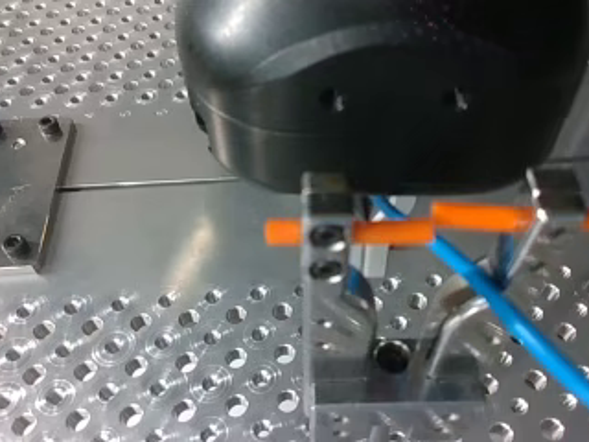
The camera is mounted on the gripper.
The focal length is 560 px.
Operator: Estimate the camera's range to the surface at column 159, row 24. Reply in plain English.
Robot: The depth is 37.9 cm.
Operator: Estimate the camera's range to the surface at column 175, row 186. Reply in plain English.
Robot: The depth is 29.0 cm.
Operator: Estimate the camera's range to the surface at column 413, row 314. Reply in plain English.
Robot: The depth is 24.1 cm.
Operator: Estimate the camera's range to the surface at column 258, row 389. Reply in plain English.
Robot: The depth is 22.3 cm.
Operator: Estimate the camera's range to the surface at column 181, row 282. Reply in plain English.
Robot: The depth is 25.4 cm.
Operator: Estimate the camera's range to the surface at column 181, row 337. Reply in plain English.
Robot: The depth is 23.7 cm.
